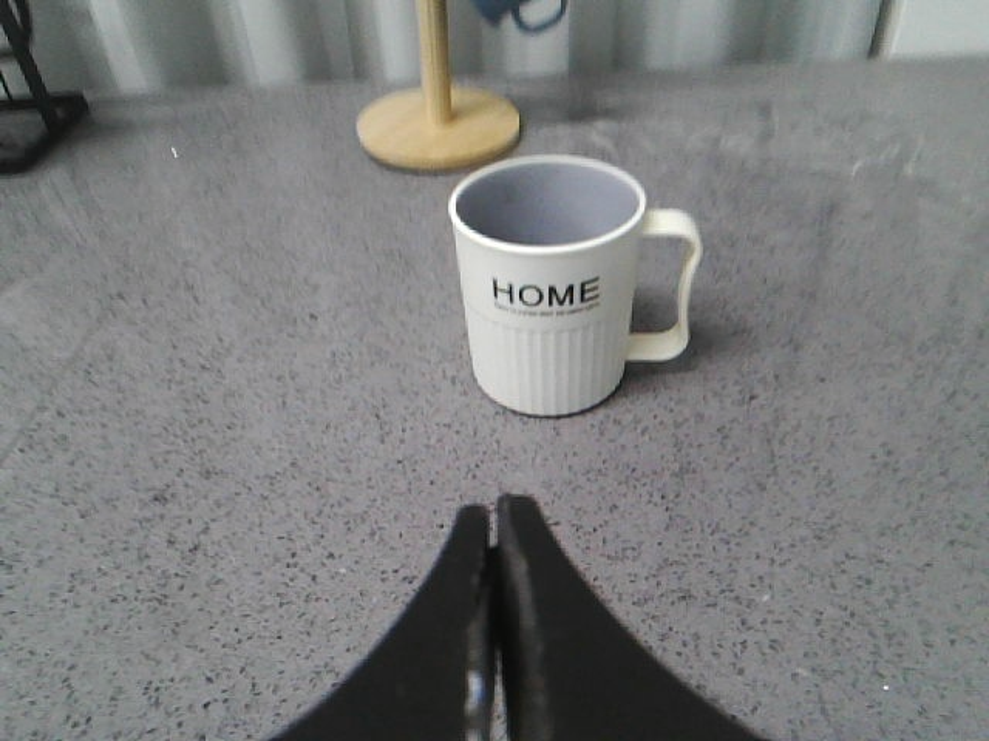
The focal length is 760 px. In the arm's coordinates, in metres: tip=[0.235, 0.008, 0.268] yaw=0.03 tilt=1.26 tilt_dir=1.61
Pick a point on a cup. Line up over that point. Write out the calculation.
Cup: at (547, 224)
Spot straight below the gripper: below the picture
Gap right in the picture: about 0.022 m
Gap up in the picture: about 0.254 m
Picture right, in the arm's axes = (cos(yaw), sin(yaw)) = (cos(0.03), sin(0.03)) = (1.000, 0.030)
Picture up, in the arm's axes = (-sin(yaw), cos(yaw)) = (-0.030, 1.000)
Move = gap right * picture right + gap up * picture up = 0.022 * (1.000, 0.030) + 0.254 * (-0.030, 1.000) = (0.014, 0.255) m
Target = tip + move = (0.235, 0.008) + (0.014, 0.255) = (0.249, 0.263) m
Length of the move = sqrt(0.014^2 + 0.255^2) = 0.255 m
Lined up already (within 0.02 m)? 0.255 >= 0.02, so no
